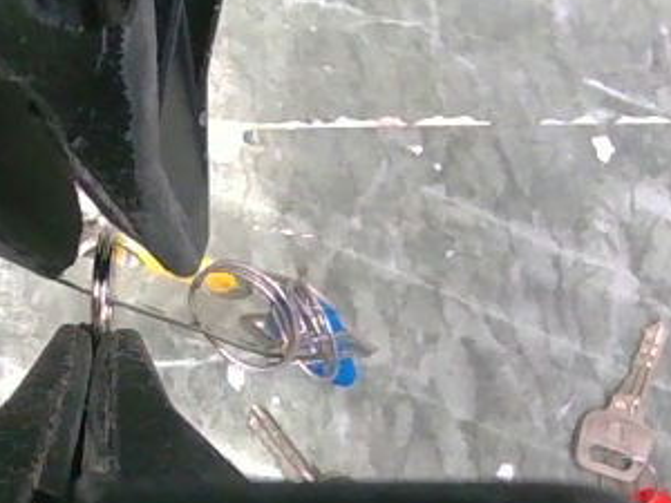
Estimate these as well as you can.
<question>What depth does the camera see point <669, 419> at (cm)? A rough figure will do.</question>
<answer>35 centimetres.</answer>
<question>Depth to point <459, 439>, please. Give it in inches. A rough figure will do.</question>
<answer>13 inches.</answer>
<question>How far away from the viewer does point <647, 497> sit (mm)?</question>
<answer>342 millimetres.</answer>
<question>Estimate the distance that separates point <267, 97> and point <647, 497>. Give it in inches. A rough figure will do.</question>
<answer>7 inches.</answer>
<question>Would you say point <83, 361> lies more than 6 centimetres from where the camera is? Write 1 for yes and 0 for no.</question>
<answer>1</answer>
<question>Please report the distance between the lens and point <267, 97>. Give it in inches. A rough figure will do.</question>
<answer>13 inches.</answer>
